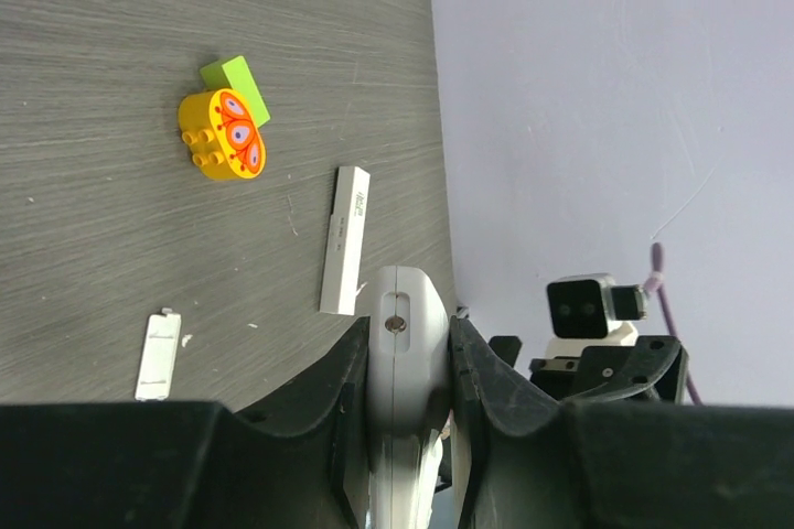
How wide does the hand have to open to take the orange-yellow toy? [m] 0.050 meters
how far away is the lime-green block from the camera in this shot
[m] 0.335 meters
